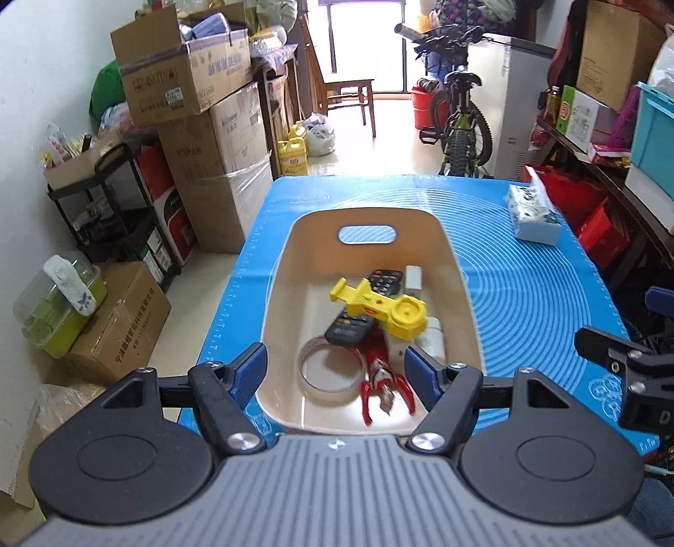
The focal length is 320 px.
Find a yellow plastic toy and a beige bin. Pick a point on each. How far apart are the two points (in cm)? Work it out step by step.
Yellow plastic toy: at (381, 307), depth ≈ 34.5 cm
Beige bin: at (281, 303), depth ≈ 36.4 cm
Difference across the image ≈ 11.4 cm
Depth difference = 36.4 − 34.5 = 1.9 cm
Distance = √(difference across the image² + depth difference²) = √(11.4² + 1.9²) = 11.6 cm
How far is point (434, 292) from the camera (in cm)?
42.6
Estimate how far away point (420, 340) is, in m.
0.363
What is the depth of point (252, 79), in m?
1.085
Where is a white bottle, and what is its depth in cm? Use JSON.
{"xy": [434, 341], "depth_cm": 36.0}
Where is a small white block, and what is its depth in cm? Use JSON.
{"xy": [414, 276], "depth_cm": 44.0}
